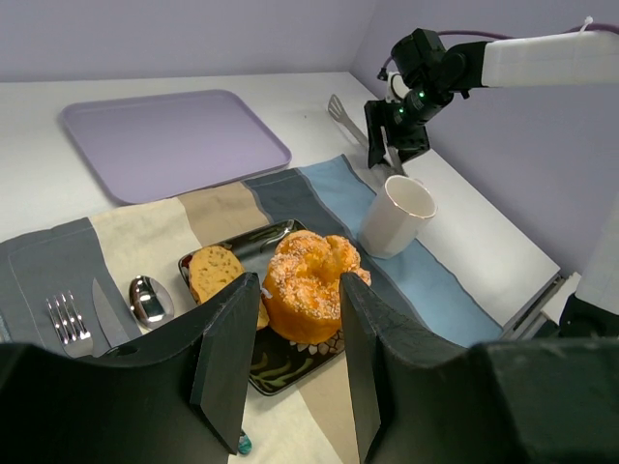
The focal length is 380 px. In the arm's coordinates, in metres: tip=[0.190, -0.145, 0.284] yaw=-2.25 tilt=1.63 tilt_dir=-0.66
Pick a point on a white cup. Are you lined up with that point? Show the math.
White cup: at (388, 231)
Where the gripper would land if lowered straight down: (205, 448)
Gap right in the image ≈ 0.195 m
Gap up in the image ≈ 0.276 m
Image right, in the arm's axes = (cos(yaw), sin(yaw)) = (cos(-2.25), sin(-2.25)) = (-0.628, -0.778)
Image up, in the arm's axes = (-sin(yaw), cos(yaw)) = (0.778, -0.628)
Move = gap right × image right + gap up × image up = 0.195 × (-0.628, -0.778) + 0.276 × (0.778, -0.628) = (0.092, -0.325) m
New position = tip + move = (0.190, -0.145) + (0.092, -0.325) = (0.282, -0.470) m
Length of the move = √(0.092² + (-0.325)²) = 0.338 m
Lined up (within 0.02 m)? 0.338 ≥ 0.02, so no
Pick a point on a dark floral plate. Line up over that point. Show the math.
Dark floral plate: at (282, 362)
Where the gripper would land if lowered straight down: (205, 448)
Gap right in the image ≈ 0.066 m
Gap up in the image ≈ 0.090 m
Image right, in the arm's axes = (cos(yaw), sin(yaw)) = (cos(-2.25), sin(-2.25)) = (-0.628, -0.778)
Image up, in the arm's axes = (-sin(yaw), cos(yaw)) = (0.778, -0.628)
Move = gap right × image right + gap up × image up = 0.066 × (-0.628, -0.778) + 0.090 × (0.778, -0.628) = (0.029, -0.108) m
New position = tip + move = (0.190, -0.145) + (0.029, -0.108) = (0.219, -0.253) m
Length of the move = √(0.029² + (-0.108)²) = 0.112 m
Lined up to begin with (within 0.02 m)? 0.112 ≥ 0.02, so no
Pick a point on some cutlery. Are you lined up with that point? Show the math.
Cutlery: at (75, 340)
Where the gripper would land if lowered straight down: (205, 448)
Gap right in the image ≈ -0.138 m
Gap up in the image ≈ 0.082 m
Image right, in the arm's axes = (cos(yaw), sin(yaw)) = (cos(-2.25), sin(-2.25)) = (-0.628, -0.778)
Image up, in the arm's axes = (-sin(yaw), cos(yaw)) = (0.778, -0.628)
Move = gap right × image right + gap up × image up = -0.138 × (-0.628, -0.778) + 0.082 × (0.778, -0.628) = (0.150, 0.056) m
New position = tip + move = (0.190, -0.145) + (0.150, 0.056) = (0.340, -0.089) m
Length of the move = √(0.150² + 0.056²) = 0.160 m
Lined up (within 0.02 m)? 0.160 ≥ 0.02, so no
